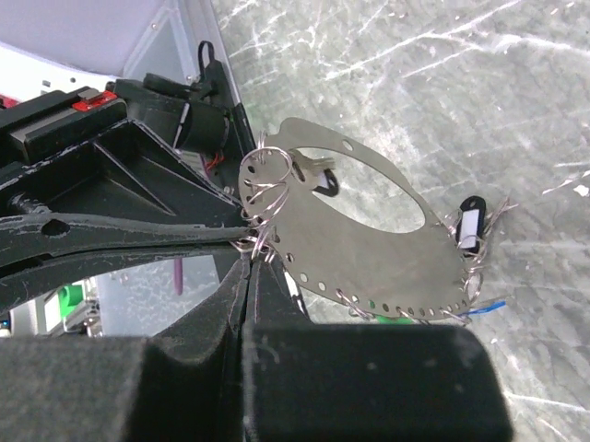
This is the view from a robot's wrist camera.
In the comparison between the spot at x=22, y=231 and the spot at x=550, y=412, the closer to the camera is the spot at x=22, y=231.
In the comparison between the spot at x=215, y=58 and the spot at x=485, y=22, the closer to the camera is the spot at x=485, y=22.
In this photo, of the spot at x=478, y=179 and the spot at x=134, y=276, the more distant one is the spot at x=134, y=276.
Along the camera's viewing axis, the spot at x=485, y=305 is 30.4 cm out.
The spot at x=22, y=231 and the spot at x=134, y=276 are 56.6 cm apart.
A straight line from the spot at x=485, y=305 to the spot at x=478, y=179 would be 9.5 cm long.
